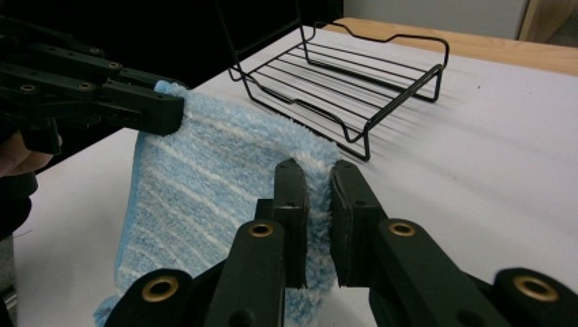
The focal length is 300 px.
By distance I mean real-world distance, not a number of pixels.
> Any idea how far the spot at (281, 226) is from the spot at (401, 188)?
19.3 cm
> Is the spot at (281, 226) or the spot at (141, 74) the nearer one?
the spot at (281, 226)
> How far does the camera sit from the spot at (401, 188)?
23.9 cm
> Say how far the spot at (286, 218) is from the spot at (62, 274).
28.3 cm
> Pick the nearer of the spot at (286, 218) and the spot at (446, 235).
the spot at (286, 218)
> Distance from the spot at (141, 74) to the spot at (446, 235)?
22.2 cm
